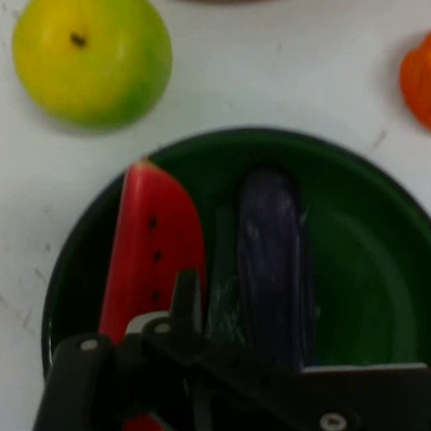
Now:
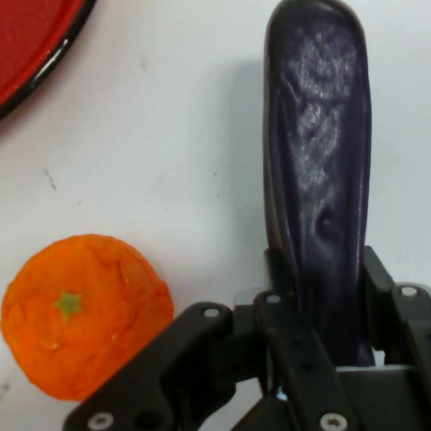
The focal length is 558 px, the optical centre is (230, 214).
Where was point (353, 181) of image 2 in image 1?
out of view
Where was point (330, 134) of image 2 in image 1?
out of view
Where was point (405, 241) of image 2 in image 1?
out of view
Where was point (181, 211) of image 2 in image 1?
out of view
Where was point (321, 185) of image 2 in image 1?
out of view
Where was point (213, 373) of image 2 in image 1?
out of view
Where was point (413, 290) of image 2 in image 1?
out of view
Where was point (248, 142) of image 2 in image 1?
out of view
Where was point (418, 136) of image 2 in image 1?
out of view
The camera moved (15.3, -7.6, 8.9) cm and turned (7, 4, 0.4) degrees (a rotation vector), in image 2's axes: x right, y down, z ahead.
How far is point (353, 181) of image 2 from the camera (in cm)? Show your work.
Same point in image 1: out of view, so can't triangulate
Estimated depth: about 17.8 cm
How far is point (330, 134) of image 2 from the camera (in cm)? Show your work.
Same point in image 1: out of view, so can't triangulate
Estimated depth: about 17.8 cm
